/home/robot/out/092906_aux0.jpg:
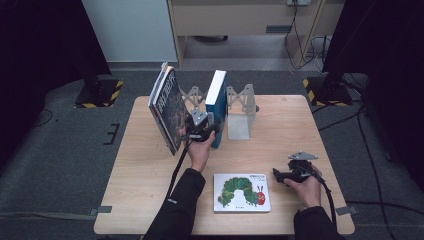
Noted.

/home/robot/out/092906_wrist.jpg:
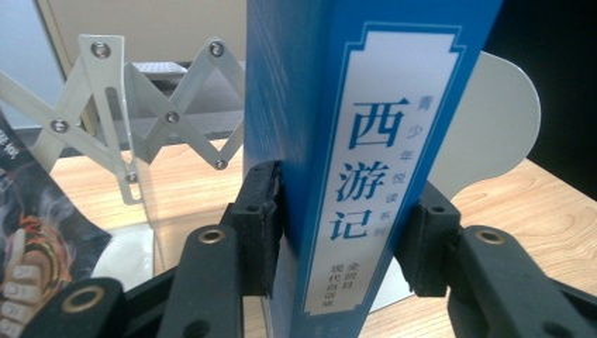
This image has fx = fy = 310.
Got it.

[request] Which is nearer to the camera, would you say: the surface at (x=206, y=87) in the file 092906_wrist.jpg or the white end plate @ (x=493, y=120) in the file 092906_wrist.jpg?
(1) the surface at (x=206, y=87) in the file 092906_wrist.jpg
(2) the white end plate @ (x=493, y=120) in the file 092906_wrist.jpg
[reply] 2
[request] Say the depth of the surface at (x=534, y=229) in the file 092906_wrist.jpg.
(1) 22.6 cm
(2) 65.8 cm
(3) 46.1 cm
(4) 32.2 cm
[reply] 4
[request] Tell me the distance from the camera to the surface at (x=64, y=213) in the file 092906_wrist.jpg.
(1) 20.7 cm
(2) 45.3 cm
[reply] 1
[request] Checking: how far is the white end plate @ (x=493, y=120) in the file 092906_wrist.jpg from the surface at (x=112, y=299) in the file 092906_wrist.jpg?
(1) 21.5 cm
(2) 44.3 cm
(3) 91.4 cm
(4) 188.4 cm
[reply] 1
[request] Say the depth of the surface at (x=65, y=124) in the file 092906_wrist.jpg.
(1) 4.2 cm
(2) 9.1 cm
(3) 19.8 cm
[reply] 3
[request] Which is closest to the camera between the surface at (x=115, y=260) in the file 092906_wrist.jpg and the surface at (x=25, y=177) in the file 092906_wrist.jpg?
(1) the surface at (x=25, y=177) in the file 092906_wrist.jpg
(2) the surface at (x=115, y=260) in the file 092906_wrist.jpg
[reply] 1
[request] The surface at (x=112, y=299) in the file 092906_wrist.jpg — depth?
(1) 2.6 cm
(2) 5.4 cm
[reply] 2
